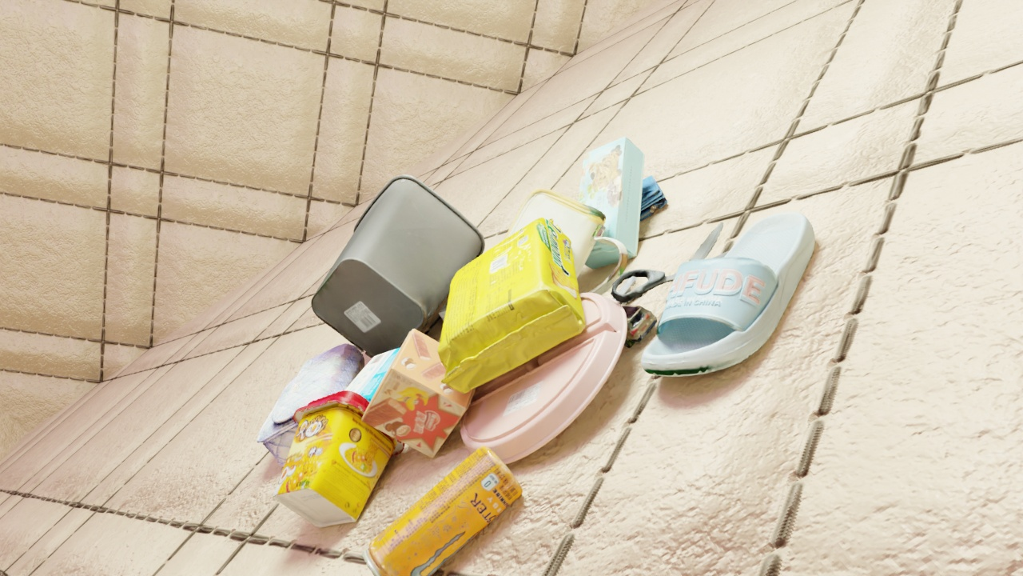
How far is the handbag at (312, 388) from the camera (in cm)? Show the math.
Opposite edges: (350, 344), (265, 447)
Actual size ≈ 20.3 cm
Apparent size = √((350 - 265)² + (447 - 344)²) = 134 px
Focal length ≈ 730 px
Depth = focal length · actual size / apparent size = 730 · 20.3 / 134 = 110.6 cm
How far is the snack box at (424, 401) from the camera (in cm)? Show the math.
Opposite edges: (438, 342), (387, 435)
Actual size ≈ 12.1 cm
Apparent size = √((438 - 387)² + (435 - 342)²) = 106 px
Depth = focal length · actual size / apparent size = 730 · 12.1 / 106 = 83.3 cm
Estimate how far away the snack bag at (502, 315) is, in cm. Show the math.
Opposite edges: (438, 350), (577, 275)
Actual size ≈ 18.0 cm
Apparent size = √((577 - 438)² + (350 - 275)²) = 158 px
Depth = focal length · actual size / apparent size = 730 · 18.0 / 158 = 83.2 cm
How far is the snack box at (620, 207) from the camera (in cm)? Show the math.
Opposite edges: (613, 140), (606, 265)
Actual size ≈ 17.1 cm
Apparent size = √((613 - 606)² + (265 - 140)²) = 125 px
Depth = focal length · actual size / apparent size = 730 · 17.1 / 125 = 99.9 cm
